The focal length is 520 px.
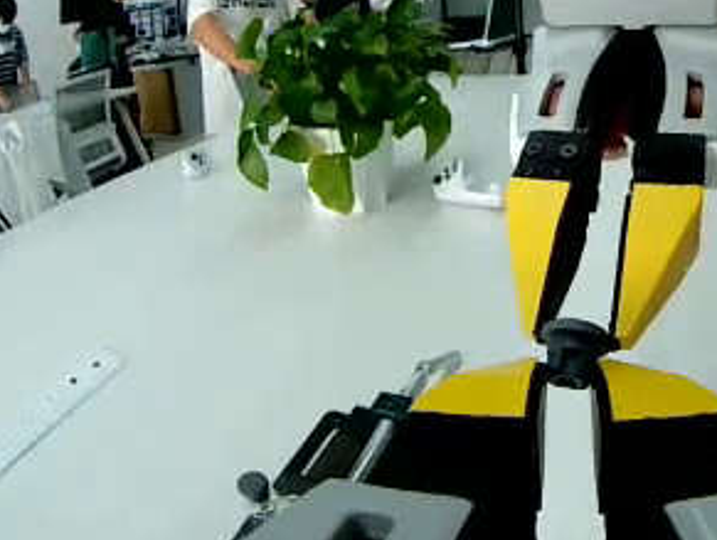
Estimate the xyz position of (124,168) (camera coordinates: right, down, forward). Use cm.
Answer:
(-153.3, -51.1, 304.9)

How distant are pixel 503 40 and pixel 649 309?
6.328 feet

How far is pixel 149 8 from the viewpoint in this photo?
223.79 inches

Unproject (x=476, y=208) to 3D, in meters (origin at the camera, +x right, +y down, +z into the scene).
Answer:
(0.169, -0.088, 0.723)

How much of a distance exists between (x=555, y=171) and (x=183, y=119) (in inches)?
196.66

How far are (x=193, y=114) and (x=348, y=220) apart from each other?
14.547ft

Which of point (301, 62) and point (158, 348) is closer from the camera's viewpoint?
point (158, 348)

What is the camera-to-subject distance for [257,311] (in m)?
0.566

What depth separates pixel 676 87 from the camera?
14.4cm

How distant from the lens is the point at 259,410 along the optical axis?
1.397 ft

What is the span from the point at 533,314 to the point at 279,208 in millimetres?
732

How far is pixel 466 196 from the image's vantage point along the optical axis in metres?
0.711

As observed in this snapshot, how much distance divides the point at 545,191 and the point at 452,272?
1.418ft

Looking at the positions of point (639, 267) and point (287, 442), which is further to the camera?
point (287, 442)

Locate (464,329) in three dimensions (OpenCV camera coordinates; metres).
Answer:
(0.096, 0.056, 0.481)

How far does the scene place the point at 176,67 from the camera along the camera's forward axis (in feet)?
14.504

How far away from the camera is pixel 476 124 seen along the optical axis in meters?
1.093

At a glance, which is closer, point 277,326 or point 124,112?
point 277,326

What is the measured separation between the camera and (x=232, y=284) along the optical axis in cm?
62.9

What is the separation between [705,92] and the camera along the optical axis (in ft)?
0.449

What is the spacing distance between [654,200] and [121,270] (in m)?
0.719

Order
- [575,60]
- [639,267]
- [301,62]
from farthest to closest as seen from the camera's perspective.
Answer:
[301,62] → [575,60] → [639,267]

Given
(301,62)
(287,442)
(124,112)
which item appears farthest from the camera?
(124,112)
